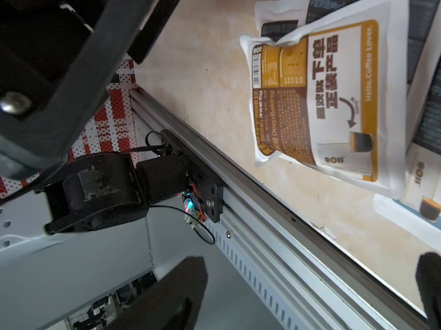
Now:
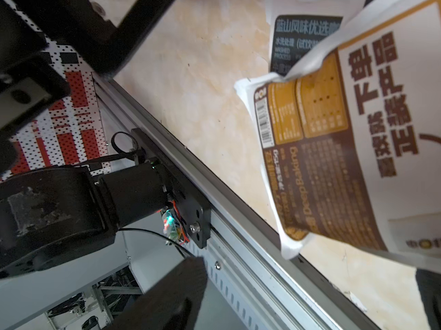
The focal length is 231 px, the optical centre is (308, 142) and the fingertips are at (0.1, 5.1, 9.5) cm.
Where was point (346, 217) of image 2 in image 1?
[295, 140]
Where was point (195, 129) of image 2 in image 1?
[211, 119]
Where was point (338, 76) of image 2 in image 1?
[305, 53]
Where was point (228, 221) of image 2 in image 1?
[237, 194]
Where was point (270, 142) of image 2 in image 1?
[258, 85]
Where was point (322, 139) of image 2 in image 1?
[289, 89]
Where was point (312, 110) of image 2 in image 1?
[287, 70]
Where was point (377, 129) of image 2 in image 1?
[319, 90]
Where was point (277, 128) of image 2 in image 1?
[264, 77]
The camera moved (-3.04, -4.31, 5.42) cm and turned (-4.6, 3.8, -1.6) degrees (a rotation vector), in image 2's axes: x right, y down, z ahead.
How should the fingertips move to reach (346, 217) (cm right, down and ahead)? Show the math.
Same point in image 1: (295, 140)
Lens distortion: small
Corrected for the turn = (295, 140) rotated by (4.6, -3.8, 1.6) degrees = (280, 121)
Shift in y = 121 - 217 = -96 px
Pixels from centre = 121 - 142 = -21 px
Depth = (focal length * move down - pixels from centre * move ahead) / shift = (231 * (-4.31) - (-21) * 5.42) / (-96) = (-995.61 - (-113.82)) / (-96) = -881.79 / (-96) = 9.2 cm
Right of the camera: about 1.5 cm
Down from the camera: about 2.8 cm
Offset = (right, down, depth) - fingertips = (1.5, 2.8, 9.2) - (0.1, 5.1, 9.5) = (1.4, -2.3, -0.3) cm
Is that point where the fingertips would close? no
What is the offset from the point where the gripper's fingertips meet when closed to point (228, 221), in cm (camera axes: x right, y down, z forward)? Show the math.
Same point in image 1: (237, 194)
Lens distortion: small
Corrected for the turn = (237, 194) rotated by (4.6, -3.8, 1.6) degrees = (220, 174)
Shift in y = 174 - 221 = -47 px
Pixels from centre = 174 - 142 = 32 px
Depth = (focal length * move down - pixels from centre * move ahead) / shift = (231 * (-4.31) - 32 * 5.42) / (-47) = (-995.61 - 173.44) / (-47) = -1169.05 / (-47) = 24.9 cm
Right of the camera: about -8.6 cm
Down from the camera: about 8.0 cm
Offset = (right, down, depth) - fingertips = (-8.6, 8.0, 24.9) - (0.1, 5.1, 9.5) = (-8.7, 2.9, 15.4) cm
Is that point where the fingertips would close? no
